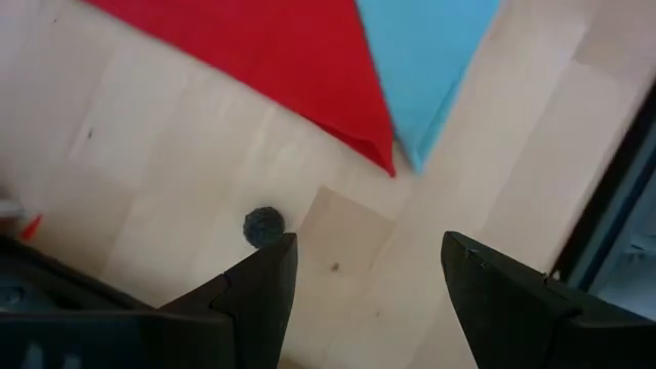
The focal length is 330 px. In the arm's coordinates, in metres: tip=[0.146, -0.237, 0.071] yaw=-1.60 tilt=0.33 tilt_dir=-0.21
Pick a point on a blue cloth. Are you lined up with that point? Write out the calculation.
Blue cloth: pixel (424, 32)
Going straight down, the gripper lands at: (341, 218)
Error right in the picture ≈ 0.045 m
Error up in the picture ≈ 0.101 m
Picture right, in the arm's axes = (cos(yaw), sin(yaw)) = (cos(-1.60), sin(-1.60)) = (-0.029, -1.000)
Picture up, in the arm's axes = (-sin(yaw), cos(yaw)) = (1.000, -0.029)
Move = error right × picture right + error up × picture up = 0.045 × (-0.029, -1.000) + 0.101 × (1.000, -0.029) = (0.100, -0.048) m
Target = tip + move = (0.146, -0.237) + (0.100, -0.048) = (0.246, -0.285) m
Length of the move = √(0.100² + (-0.048)²) = 0.111 m
Lined up (within 0.02 m)? 0.111 ≥ 0.02, so no
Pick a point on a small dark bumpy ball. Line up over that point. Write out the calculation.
Small dark bumpy ball: pixel (264, 220)
Going straight down, the gripper lands at: (341, 218)
Error right in the picture ≈ -0.042 m
Error up in the picture ≈ 0.000 m
Picture right, in the arm's axes = (cos(yaw), sin(yaw)) = (cos(-1.60), sin(-1.60)) = (-0.029, -1.000)
Picture up, in the arm's axes = (-sin(yaw), cos(yaw)) = (1.000, -0.029)
Move = error right × picture right + error up × picture up = -0.042 × (-0.029, -1.000) + 0.000 × (1.000, -0.029) = (0.001, 0.042) m
Target = tip + move = (0.146, -0.237) + (0.001, 0.042) = (0.147, -0.195) m
Length of the move = √(0.001² + 0.042²) = 0.042 m
Already lined up (within 0.02 m)? 0.042 ≥ 0.02, so no
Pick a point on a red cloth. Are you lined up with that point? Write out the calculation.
Red cloth: pixel (285, 44)
Going straight down, the gripper lands at: (341, 218)
Error right in the picture ≈ -0.030 m
Error up in the picture ≈ 0.095 m
Picture right, in the arm's axes = (cos(yaw), sin(yaw)) = (cos(-1.60), sin(-1.60)) = (-0.029, -1.000)
Picture up, in the arm's axes = (-sin(yaw), cos(yaw)) = (1.000, -0.029)
Move = error right × picture right + error up × picture up = -0.030 × (-0.029, -1.000) + 0.095 × (1.000, -0.029) = (0.096, 0.027) m
Target = tip + move = (0.146, -0.237) + (0.096, 0.027) = (0.242, -0.210) m
Length of the move = √(0.096² + 0.027²) = 0.100 m
Lined up (within 0.02 m)? 0.100 ≥ 0.02, so no
